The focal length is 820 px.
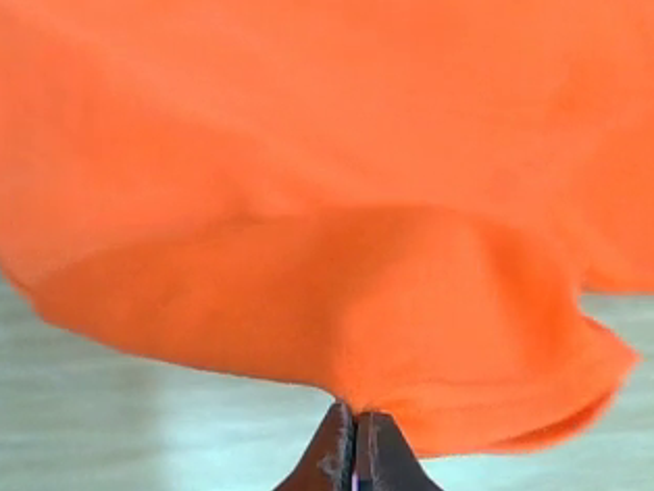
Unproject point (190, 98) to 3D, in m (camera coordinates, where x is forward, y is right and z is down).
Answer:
(0.364, -0.058, -0.062)

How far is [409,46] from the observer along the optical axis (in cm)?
40.5

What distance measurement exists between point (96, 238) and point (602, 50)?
0.277 m

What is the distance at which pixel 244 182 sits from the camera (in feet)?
1.186

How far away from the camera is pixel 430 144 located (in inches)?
15.71

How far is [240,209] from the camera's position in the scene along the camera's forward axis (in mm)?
360

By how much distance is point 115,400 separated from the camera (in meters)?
0.348

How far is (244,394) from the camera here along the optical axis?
0.363 metres

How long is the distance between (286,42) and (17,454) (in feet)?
0.707

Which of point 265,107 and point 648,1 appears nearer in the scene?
point 265,107

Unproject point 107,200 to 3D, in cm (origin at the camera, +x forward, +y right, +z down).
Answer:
(34.8, -9.0, -1.8)

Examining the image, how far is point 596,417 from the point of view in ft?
1.333

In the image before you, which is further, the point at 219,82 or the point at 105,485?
the point at 219,82

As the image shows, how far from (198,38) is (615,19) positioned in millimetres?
222

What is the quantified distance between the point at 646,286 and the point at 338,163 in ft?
0.573

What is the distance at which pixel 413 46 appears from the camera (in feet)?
1.333

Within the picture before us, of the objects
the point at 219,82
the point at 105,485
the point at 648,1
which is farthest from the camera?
the point at 648,1

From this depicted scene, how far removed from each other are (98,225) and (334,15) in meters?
0.150

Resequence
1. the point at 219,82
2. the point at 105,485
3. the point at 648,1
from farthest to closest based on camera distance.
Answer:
the point at 648,1 → the point at 219,82 → the point at 105,485

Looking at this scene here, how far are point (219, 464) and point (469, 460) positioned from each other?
12.1 centimetres

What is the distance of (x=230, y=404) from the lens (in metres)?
0.360

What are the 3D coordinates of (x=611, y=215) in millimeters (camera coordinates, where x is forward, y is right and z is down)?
(422, 148, -16)
